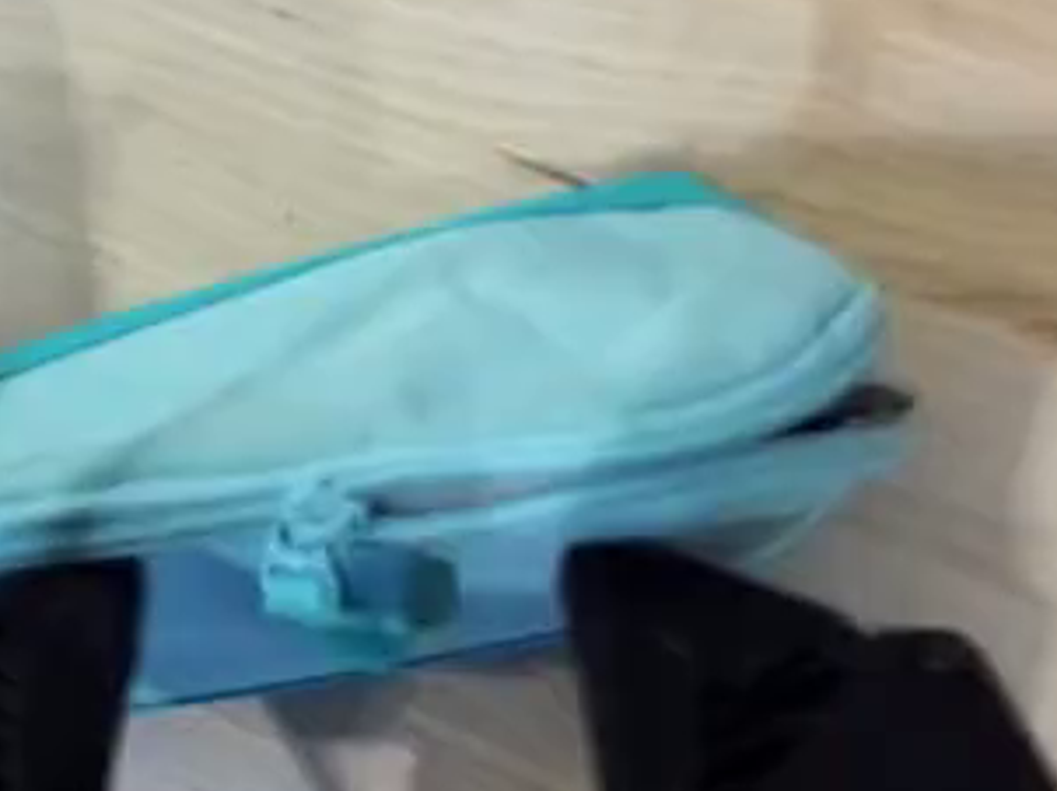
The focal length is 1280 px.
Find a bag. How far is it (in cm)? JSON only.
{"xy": [540, 376], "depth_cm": 20.1}
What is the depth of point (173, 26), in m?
0.273
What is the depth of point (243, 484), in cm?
19.9
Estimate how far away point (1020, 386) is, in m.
0.239
